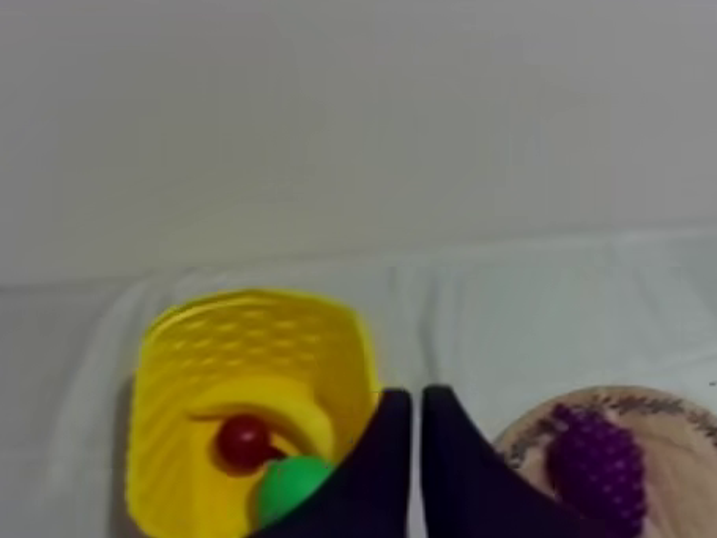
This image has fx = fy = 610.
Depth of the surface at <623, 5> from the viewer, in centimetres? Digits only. 56.2
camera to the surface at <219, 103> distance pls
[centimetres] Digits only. 58.5
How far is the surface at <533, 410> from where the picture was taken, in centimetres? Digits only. 56.1
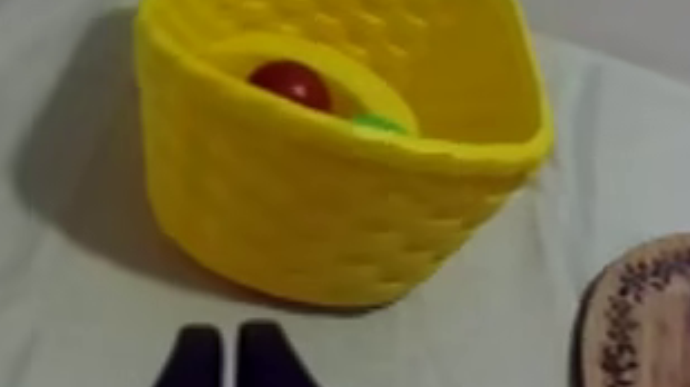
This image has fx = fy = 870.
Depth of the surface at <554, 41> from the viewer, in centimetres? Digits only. 72.2
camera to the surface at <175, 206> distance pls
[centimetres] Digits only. 38.4
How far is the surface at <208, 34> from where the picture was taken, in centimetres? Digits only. 50.4
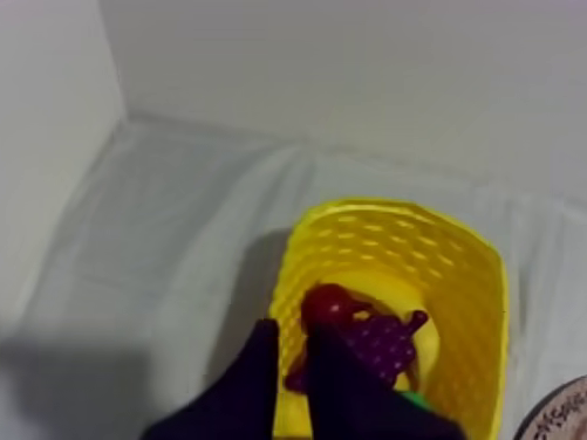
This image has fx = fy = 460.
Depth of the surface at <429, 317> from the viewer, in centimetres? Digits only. 43.8
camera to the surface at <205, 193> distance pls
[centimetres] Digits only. 53.9
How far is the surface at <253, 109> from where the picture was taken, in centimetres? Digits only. 56.4
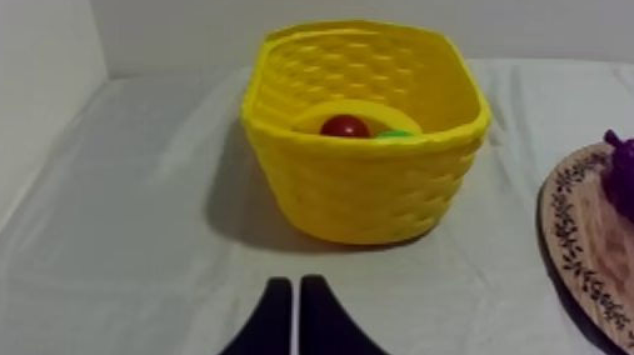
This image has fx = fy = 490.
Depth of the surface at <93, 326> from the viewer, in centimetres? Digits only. 33.9
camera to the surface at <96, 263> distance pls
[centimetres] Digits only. 39.6
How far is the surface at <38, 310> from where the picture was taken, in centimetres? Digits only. 35.0
